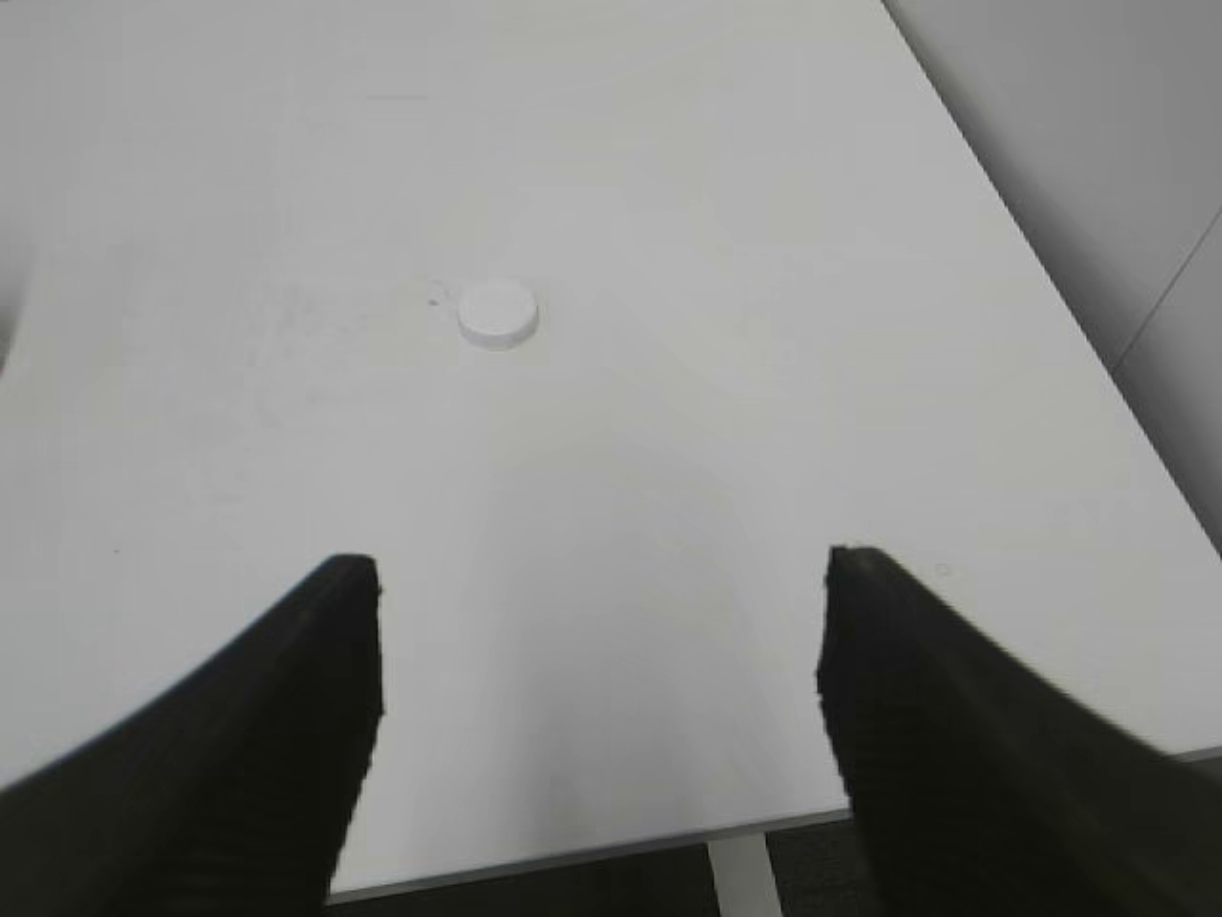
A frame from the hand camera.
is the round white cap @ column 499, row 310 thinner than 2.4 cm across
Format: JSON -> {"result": false}
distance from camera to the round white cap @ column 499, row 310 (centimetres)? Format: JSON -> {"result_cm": 46.9}
